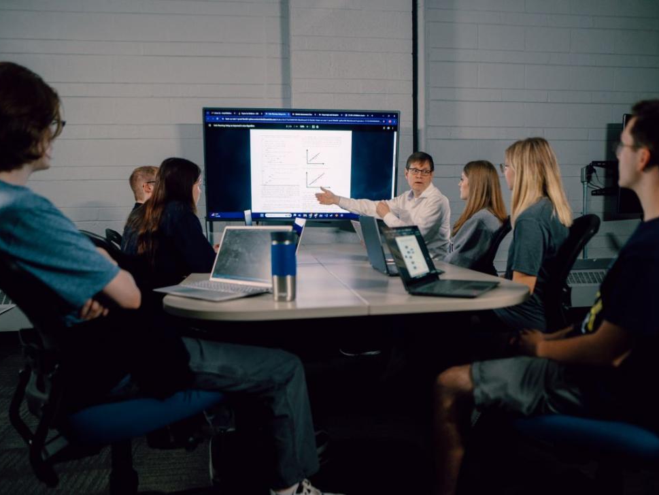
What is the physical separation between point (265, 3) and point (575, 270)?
11.2 ft

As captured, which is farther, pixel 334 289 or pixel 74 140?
pixel 74 140

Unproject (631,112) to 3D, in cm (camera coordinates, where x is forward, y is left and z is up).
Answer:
(126, -78, 35)

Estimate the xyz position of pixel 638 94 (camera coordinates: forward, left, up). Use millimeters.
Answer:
(4274, -2715, 1339)

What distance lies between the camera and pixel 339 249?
9.96 ft

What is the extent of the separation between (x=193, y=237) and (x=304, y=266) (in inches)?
20.3

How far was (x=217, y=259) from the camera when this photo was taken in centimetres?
181

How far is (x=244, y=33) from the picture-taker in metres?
3.88

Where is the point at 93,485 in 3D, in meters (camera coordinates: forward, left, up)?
(1.83, 0.87, -0.87)

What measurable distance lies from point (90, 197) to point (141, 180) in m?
0.60

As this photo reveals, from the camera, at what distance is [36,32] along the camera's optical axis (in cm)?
372

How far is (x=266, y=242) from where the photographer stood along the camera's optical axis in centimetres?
174

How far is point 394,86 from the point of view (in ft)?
12.7

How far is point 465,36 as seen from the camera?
4.06 meters

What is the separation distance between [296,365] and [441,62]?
340cm

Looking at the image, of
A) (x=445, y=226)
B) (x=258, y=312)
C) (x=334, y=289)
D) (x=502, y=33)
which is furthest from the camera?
(x=502, y=33)

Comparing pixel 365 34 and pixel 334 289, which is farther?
pixel 365 34

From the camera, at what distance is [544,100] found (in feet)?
13.8

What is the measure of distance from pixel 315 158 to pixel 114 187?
1640mm

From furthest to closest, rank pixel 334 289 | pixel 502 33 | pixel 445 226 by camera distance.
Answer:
pixel 502 33 → pixel 445 226 → pixel 334 289

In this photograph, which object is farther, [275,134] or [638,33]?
[638,33]

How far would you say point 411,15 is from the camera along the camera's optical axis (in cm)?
382

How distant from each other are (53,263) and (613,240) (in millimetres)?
4583
